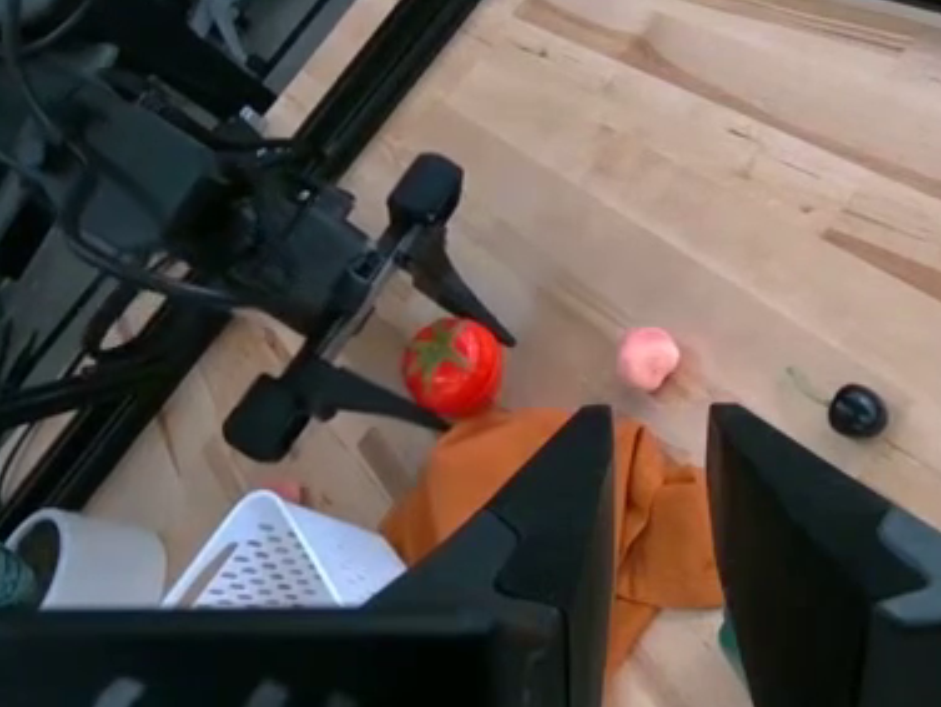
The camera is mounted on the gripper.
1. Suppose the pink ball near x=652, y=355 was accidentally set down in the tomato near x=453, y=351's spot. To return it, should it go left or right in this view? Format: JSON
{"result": "right"}
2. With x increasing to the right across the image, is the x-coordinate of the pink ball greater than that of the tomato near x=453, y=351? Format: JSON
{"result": "yes"}
